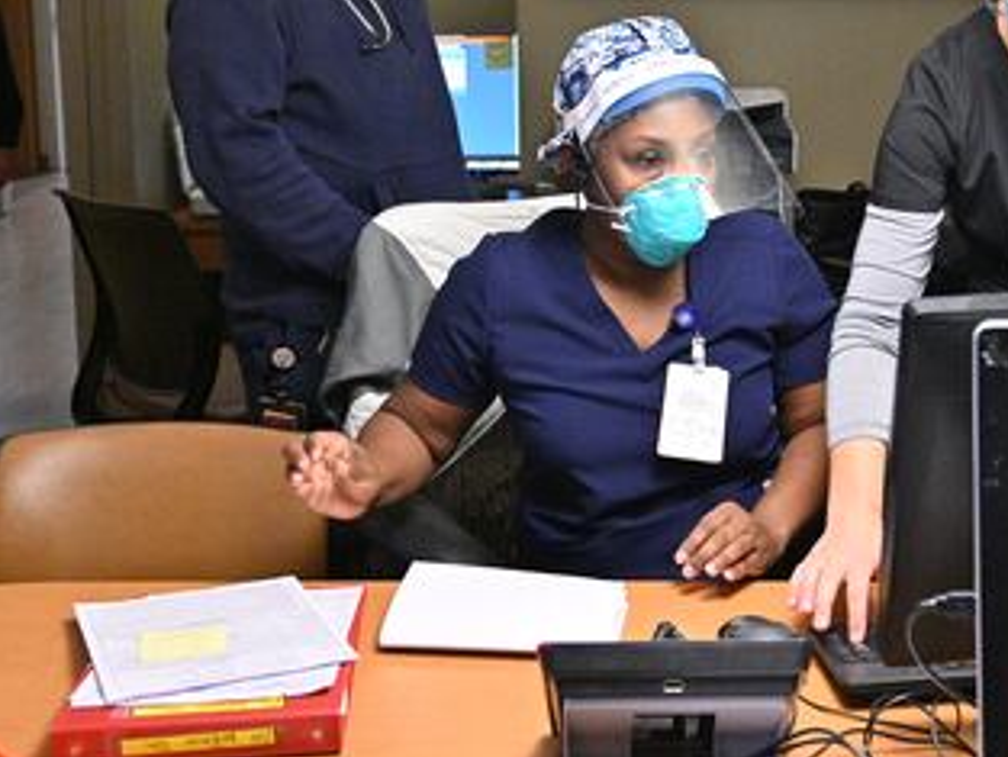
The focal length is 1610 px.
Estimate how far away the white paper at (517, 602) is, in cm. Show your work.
Edges: (387, 605), (626, 616)
Actual span ≈ 24.7 cm
Span in the image = √((626 − 387)² + (616 − 605)²) = 239 px
Depth = focal length × actual span / span in the image = 1610 × 24.7 / 239 = 166.4 cm
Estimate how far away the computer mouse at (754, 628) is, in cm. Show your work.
Edges: (717, 632), (802, 634)
Actual span ≈ 7.9 cm
Span in the image = √((802 − 717)² + (634 − 632)²) = 85 px
Depth = focal length × actual span / span in the image = 1610 × 7.9 / 85 = 149.6 cm
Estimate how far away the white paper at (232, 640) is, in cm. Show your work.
Edges: (87, 659), (346, 626)
Actual span ≈ 25.5 cm
Span in the image = √((346 − 87)² + (659 − 626)²) = 261 px
Depth = focal length × actual span / span in the image = 1610 × 25.5 / 261 = 157.3 cm
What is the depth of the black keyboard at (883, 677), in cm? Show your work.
Edges: (816, 661), (975, 692)
Actual span ≈ 15.1 cm
Span in the image = √((975 − 816)² + (692 − 661)²) = 162 px
Depth = focal length × actual span / span in the image = 1610 × 15.1 / 162 = 150.1 cm
